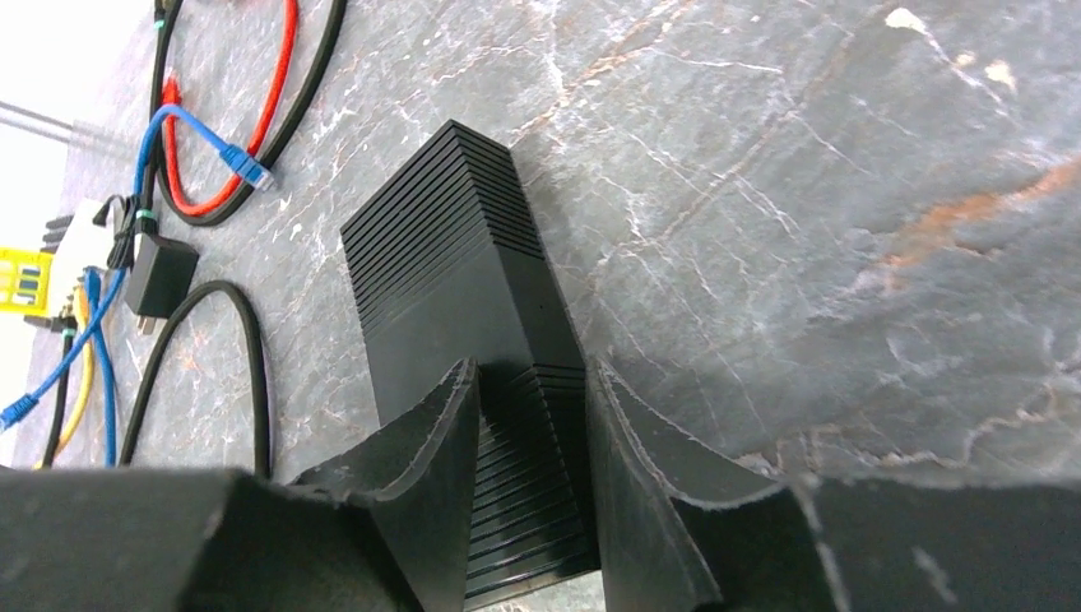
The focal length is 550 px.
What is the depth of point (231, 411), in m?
0.301
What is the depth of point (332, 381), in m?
0.244
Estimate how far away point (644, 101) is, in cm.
16.6
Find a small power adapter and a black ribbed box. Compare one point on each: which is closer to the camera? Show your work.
Small power adapter: at (167, 260), depth ≈ 35.4 cm
Black ribbed box: at (455, 293), depth ≈ 16.6 cm
Compare the depths: 16.6 < 35.4
Closer to the camera: black ribbed box
